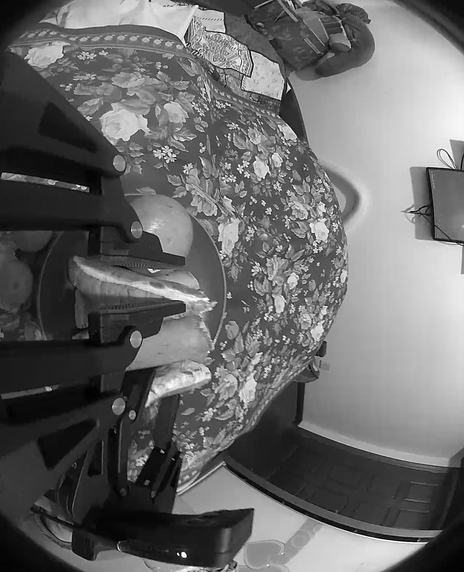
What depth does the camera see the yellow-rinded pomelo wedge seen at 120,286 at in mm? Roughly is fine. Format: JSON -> {"value_mm": 121}
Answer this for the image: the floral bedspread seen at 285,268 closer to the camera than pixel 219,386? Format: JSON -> {"value": false}
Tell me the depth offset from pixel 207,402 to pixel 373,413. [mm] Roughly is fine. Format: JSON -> {"value_mm": 1090}
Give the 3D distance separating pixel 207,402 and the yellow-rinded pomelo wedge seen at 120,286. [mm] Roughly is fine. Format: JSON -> {"value_mm": 215}
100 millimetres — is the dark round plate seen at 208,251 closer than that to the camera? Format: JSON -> {"value": false}
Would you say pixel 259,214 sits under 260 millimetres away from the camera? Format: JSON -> {"value": false}
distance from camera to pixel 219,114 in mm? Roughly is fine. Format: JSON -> {"value_mm": 294}
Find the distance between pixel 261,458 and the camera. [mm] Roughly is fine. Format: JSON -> {"value_mm": 1576}
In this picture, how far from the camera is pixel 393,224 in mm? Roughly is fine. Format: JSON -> {"value_mm": 977}
